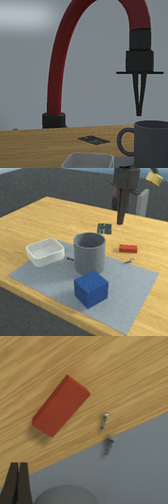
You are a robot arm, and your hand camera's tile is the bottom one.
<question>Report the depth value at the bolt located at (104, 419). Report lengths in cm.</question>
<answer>22.1 cm</answer>
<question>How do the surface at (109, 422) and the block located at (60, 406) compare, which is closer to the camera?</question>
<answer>the block located at (60, 406)</answer>
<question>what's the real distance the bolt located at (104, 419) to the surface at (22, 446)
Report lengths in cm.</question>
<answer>9.0 cm</answer>
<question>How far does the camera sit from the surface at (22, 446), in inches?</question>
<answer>8.6 in</answer>
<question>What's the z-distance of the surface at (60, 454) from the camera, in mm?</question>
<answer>235 mm</answer>
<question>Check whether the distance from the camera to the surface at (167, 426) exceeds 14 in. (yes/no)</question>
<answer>no</answer>
